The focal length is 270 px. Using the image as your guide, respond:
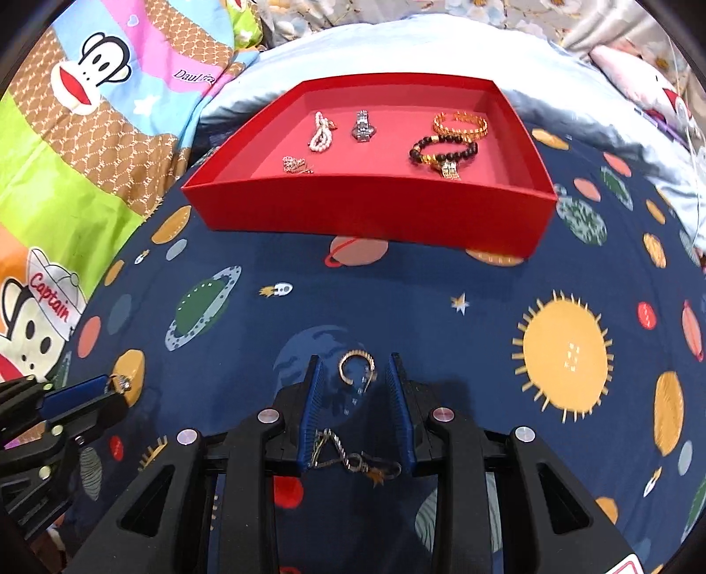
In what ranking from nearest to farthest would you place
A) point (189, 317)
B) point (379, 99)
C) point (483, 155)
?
point (189, 317) → point (483, 155) → point (379, 99)

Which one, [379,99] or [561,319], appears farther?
[379,99]

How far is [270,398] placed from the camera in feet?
0.42

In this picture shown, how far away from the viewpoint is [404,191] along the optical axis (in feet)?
0.42

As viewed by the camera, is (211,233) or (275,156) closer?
(211,233)

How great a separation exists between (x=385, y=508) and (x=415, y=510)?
0.044ft

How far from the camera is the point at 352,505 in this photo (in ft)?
0.32

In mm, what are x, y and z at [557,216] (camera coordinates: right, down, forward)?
(151, -60, 156)

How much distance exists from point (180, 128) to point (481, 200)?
0.47 metres

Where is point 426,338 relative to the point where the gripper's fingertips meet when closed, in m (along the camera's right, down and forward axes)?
(0.034, -0.016, 0.002)

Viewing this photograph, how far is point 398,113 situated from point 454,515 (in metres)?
0.34

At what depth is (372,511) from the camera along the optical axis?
94 millimetres

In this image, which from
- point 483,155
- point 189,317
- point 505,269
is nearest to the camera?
point 505,269

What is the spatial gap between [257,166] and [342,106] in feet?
0.50

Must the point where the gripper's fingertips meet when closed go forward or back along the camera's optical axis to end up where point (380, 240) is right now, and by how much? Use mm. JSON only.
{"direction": "forward", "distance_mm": 37}

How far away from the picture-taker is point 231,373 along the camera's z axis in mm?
139

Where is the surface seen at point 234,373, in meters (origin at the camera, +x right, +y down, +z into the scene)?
(-0.067, 0.042, 0.138)

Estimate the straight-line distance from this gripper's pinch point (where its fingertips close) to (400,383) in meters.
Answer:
0.04

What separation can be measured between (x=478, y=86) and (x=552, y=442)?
0.34 meters

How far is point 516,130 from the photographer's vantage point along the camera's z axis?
0.504 ft

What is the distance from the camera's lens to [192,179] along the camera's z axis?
0.550 feet

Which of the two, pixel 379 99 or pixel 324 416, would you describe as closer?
pixel 324 416

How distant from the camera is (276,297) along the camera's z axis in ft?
0.52

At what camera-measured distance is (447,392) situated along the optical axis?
11.6cm

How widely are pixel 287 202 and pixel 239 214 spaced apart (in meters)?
0.04

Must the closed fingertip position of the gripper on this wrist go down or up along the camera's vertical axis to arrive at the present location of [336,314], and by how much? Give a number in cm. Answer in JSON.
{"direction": "up", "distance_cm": 2.7}

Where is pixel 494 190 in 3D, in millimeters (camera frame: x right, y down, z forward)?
(66, -50, 109)
